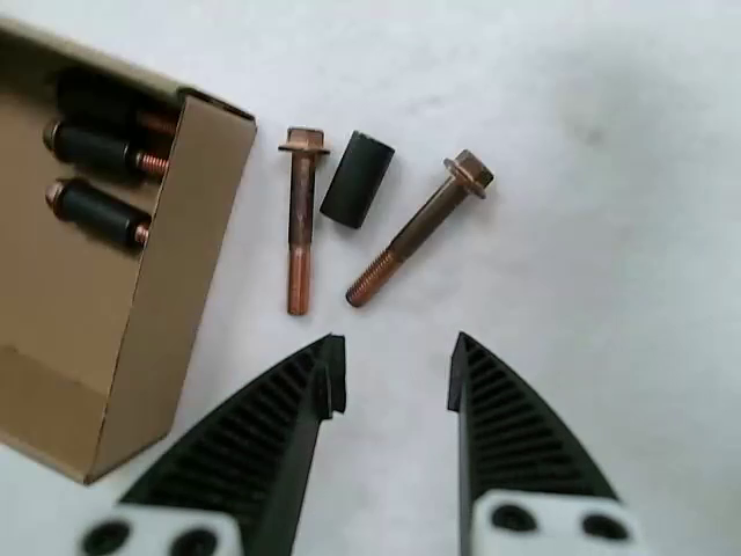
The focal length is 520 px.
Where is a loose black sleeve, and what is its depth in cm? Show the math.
Pixel: (357, 178)
Edges: (338, 221), (375, 139)
Size in the image = √((375 - 338)² + (221 - 139)²) = 90 px
Actual size ≈ 3.6 cm
Depth = focal length × actual size / size in the image = 520 × 3.6 / 90 = 20.8 cm
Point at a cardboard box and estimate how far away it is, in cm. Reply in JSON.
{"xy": [175, 291], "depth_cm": 21.8}
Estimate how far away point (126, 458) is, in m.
0.227
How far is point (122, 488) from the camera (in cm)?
26.8
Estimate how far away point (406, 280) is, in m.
0.220
